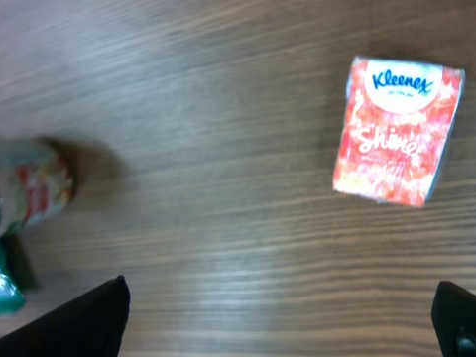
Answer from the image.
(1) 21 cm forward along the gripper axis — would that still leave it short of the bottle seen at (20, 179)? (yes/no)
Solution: No.
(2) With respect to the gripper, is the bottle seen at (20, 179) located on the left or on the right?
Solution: Left.
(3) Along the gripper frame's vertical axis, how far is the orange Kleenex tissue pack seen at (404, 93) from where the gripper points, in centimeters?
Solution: 4.3 cm up.
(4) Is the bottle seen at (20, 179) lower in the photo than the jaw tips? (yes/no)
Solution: No.
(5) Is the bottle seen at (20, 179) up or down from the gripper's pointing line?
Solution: Down.
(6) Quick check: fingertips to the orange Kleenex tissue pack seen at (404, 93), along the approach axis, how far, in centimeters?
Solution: Around 9.2 cm.
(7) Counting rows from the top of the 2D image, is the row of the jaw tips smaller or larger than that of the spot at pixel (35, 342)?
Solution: Smaller.
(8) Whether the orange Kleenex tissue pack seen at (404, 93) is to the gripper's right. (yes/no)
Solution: Yes.
